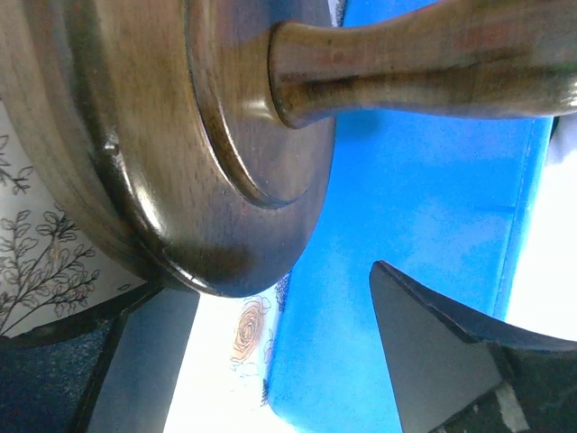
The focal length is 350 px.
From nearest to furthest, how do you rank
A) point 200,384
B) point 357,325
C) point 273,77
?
point 273,77, point 200,384, point 357,325

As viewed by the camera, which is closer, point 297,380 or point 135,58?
point 135,58

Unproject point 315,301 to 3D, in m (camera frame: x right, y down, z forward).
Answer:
(0.016, 0.052, 0.226)

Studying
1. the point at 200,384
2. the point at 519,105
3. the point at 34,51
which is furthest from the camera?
the point at 200,384

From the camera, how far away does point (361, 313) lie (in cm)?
20.7

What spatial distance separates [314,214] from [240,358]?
0.10 metres

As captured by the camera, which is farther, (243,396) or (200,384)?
(243,396)

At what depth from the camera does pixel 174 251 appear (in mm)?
84

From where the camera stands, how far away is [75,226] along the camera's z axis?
0.317ft

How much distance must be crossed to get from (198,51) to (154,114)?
0.74 inches

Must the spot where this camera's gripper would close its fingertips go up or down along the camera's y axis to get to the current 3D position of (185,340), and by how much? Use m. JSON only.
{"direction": "down", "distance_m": 0.026}

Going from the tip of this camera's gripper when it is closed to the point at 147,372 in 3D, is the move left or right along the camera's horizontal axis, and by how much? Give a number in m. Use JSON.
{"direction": "left", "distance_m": 0.037}

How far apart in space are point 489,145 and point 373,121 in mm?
67

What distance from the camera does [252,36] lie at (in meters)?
0.10

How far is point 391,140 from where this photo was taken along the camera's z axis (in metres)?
0.21

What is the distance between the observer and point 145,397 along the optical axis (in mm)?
97

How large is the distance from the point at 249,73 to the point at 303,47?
19 millimetres

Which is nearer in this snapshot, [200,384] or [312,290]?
[200,384]

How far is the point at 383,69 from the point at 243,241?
64 mm

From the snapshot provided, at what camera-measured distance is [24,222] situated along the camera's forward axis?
85 millimetres

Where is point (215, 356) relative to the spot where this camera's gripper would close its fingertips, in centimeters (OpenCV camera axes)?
(-3.5, 5.0, 2.7)

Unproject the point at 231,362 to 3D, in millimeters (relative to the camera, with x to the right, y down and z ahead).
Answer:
(-33, 77, 192)

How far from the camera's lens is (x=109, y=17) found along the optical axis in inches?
2.52

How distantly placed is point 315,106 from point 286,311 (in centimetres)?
16.3

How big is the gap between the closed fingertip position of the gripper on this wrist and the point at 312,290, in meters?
0.09

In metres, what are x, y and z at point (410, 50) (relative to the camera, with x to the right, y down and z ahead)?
(0.030, -0.043, 0.088)

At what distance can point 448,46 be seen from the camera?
0.08m
